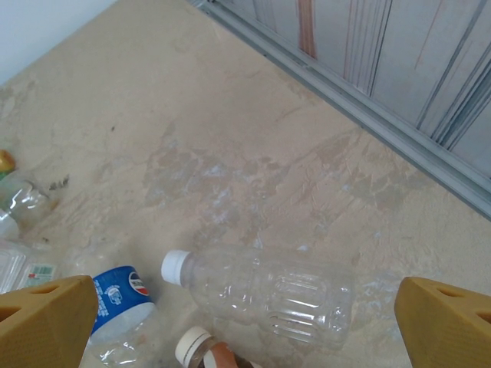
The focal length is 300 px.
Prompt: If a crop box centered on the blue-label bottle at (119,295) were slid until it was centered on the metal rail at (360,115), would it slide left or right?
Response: Right

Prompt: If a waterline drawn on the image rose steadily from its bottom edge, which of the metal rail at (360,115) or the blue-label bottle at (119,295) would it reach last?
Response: The metal rail

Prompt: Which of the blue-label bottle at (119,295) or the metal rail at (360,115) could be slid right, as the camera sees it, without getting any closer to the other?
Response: The metal rail

